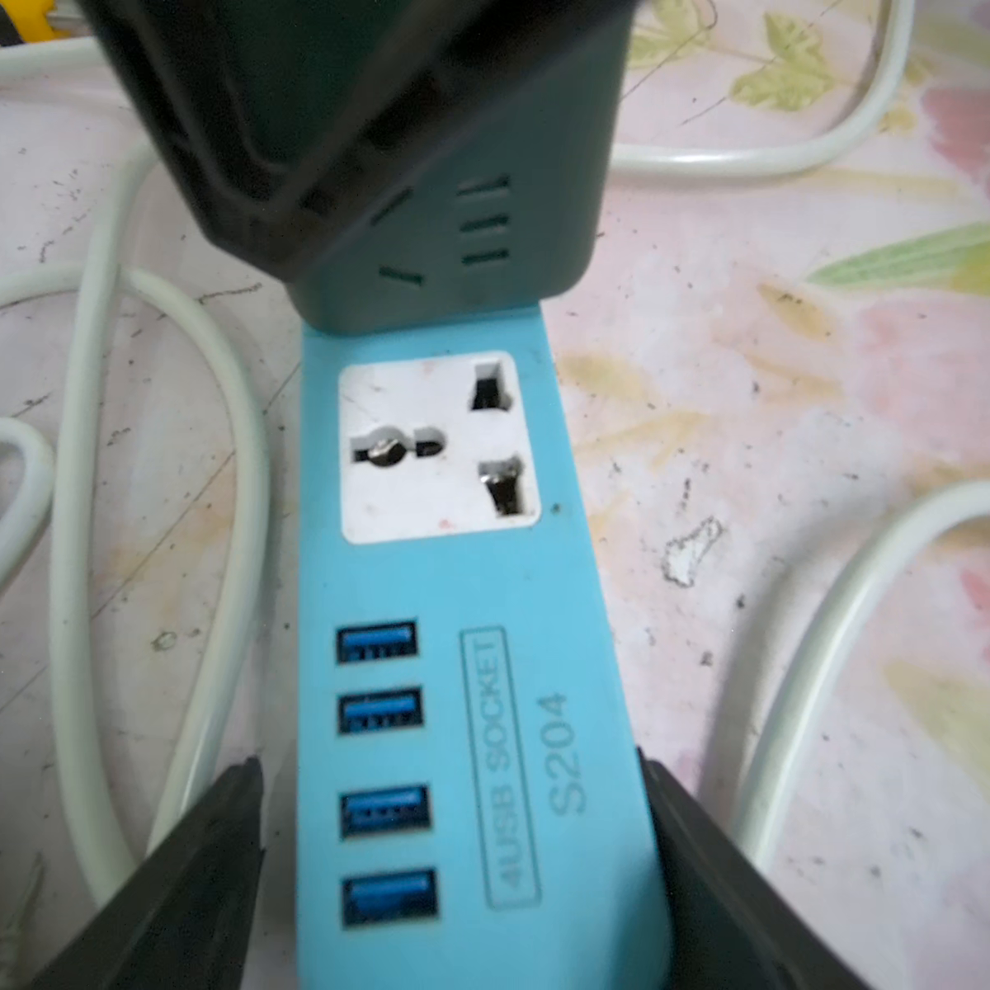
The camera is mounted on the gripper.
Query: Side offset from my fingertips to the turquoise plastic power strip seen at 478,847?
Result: Right: 5 millimeters.
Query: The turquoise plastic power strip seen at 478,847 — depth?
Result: Approximately 75 millimeters.
